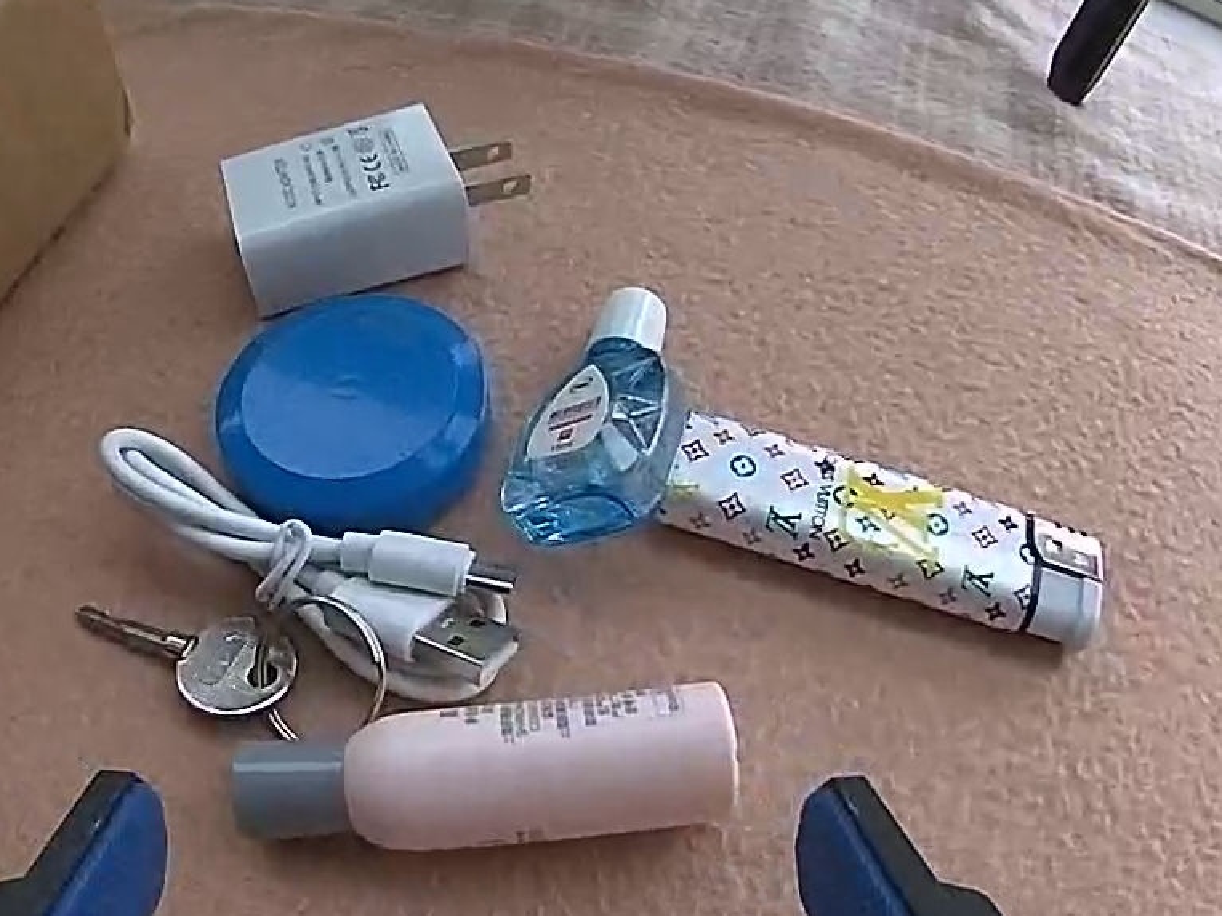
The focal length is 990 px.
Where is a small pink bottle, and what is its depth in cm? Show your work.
Pixel: (636, 758)
Opposite edges: (232, 800), (735, 750)
Span in the image = √((735 − 232)² + (800 − 750)²) = 505 px
Actual span ≈ 7.1 cm
Distance = focal length × actual span / span in the image = 990 × 7.1 / 505 = 13.9 cm
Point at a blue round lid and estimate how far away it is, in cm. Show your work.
Pixel: (353, 418)
Opposite edges: (215, 413), (487, 413)
Span in the image = 487 − 215 = 272 px
Actual span ≈ 4.8 cm
Distance = focal length × actual span / span in the image = 990 × 4.8 / 272 = 17.5 cm
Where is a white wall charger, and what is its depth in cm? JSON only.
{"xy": [370, 202], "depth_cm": 18.5}
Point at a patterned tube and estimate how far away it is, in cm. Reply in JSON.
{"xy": [859, 519], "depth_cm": 15.6}
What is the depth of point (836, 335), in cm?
19.0
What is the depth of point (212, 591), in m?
0.167
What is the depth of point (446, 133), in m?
0.229
